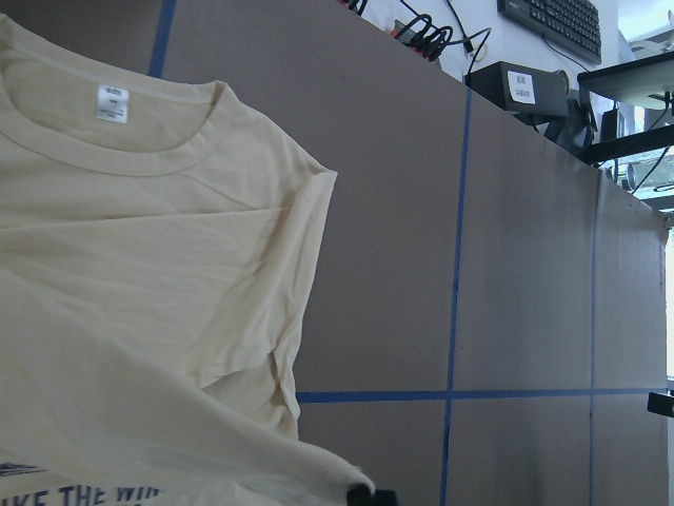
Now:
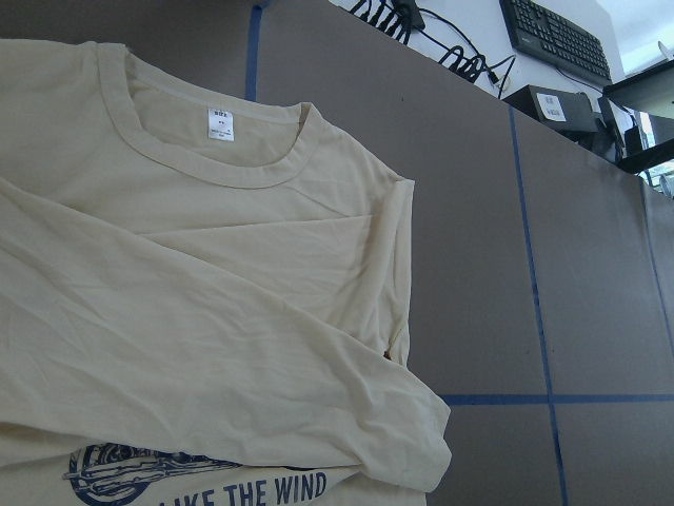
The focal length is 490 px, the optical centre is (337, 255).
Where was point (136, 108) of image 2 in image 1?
[6, 82]
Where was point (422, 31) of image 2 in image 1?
out of view
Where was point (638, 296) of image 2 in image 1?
[568, 294]
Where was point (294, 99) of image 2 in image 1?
[207, 75]
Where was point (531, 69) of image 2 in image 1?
[514, 37]
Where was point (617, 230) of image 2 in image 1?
[561, 226]
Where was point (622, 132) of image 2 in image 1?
[600, 114]
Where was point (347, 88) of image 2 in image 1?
[274, 63]
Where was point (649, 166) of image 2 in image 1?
[617, 156]
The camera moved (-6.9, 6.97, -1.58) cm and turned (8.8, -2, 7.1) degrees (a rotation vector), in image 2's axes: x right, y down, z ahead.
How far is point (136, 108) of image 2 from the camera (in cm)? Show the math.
Same point in image 1: (6, 82)
Lens distortion: small
Without the rotation = (6, 82) rotated by (-8.8, 2, -7.1) degrees = (28, 204)
Shift in x = 28 - 136 = -108 px
Pixels from centre = 28 - 337 = -309 px
Depth = (focal length * move right - pixels from centre * move ahead) / shift = (490 * (-6.9) - (-309) * (-1.58)) / (-108) = (-3381 - 488.22) / (-108) = -3869.22 / (-108) = 35.8 cm
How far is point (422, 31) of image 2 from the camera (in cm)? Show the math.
Same point in image 1: out of view, so can't triangulate
Estimated depth ≈ 76.5 cm
